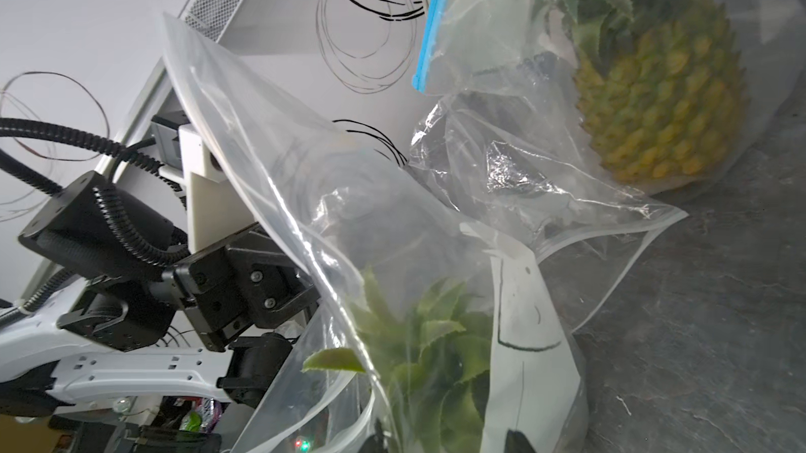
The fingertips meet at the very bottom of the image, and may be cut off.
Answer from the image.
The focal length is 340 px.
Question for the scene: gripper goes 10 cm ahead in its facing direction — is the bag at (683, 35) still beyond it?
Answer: yep
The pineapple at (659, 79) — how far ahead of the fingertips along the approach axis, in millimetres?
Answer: It's 188 mm.
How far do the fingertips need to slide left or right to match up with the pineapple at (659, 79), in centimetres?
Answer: Best guess: 14.0 cm to the right.
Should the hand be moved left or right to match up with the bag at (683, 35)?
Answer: The bag at (683, 35)? right.
